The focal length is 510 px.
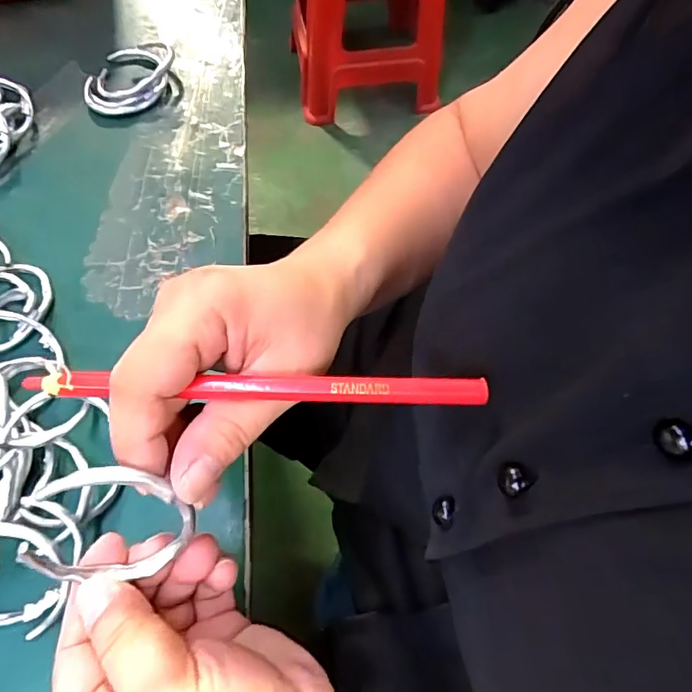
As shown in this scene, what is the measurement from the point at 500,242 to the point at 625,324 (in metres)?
0.066

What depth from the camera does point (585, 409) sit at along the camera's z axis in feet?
0.538

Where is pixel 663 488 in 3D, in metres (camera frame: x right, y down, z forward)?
(0.087, 0.038, 0.147)

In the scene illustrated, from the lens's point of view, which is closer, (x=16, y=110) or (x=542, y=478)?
(x=542, y=478)

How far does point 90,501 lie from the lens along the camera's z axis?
27.1cm

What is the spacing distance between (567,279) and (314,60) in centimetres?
124.7

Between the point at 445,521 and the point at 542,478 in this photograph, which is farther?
the point at 445,521

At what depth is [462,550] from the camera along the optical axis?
7.67 inches

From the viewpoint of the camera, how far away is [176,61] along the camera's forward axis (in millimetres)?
396

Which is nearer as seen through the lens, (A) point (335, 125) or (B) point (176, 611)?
(B) point (176, 611)

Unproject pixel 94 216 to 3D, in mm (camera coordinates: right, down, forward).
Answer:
(-177, -93, 348)

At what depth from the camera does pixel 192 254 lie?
1.101 feet

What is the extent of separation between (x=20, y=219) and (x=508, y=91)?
340 mm

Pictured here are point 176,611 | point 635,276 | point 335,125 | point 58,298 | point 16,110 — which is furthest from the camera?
point 335,125

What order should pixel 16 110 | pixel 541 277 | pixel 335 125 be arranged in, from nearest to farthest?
pixel 541 277
pixel 16 110
pixel 335 125

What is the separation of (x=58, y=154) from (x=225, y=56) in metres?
0.161

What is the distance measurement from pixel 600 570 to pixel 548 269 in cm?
9.7

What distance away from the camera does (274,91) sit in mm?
1493

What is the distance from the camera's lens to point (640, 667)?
14.8 centimetres

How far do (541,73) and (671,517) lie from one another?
9.87 inches

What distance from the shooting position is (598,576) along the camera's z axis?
0.506 ft

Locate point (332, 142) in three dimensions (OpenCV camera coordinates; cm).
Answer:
(-3.6, -54.5, 128.6)

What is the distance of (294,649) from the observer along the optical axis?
222 mm
